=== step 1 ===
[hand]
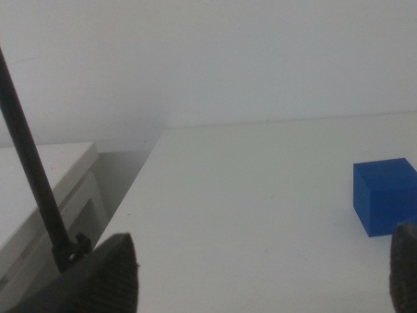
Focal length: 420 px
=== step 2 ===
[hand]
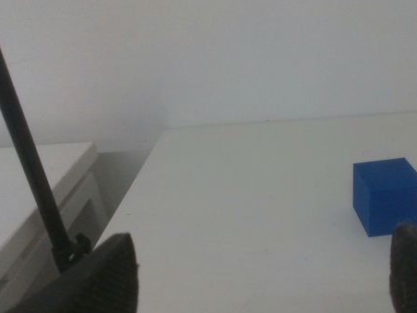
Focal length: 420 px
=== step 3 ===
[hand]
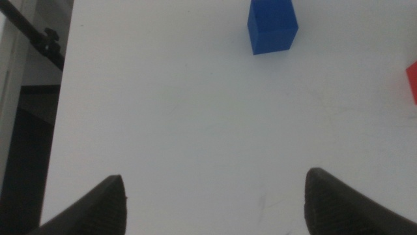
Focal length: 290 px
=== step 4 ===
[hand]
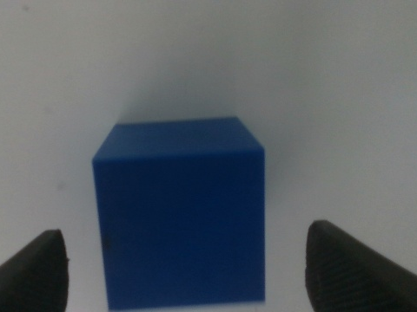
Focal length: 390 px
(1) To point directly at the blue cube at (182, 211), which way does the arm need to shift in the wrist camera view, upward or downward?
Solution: Nudge it up.
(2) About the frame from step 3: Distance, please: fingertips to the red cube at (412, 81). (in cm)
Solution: Close to 37.1 centimeters.
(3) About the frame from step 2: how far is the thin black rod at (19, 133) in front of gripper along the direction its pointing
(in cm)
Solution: Roughly 30.9 centimeters.
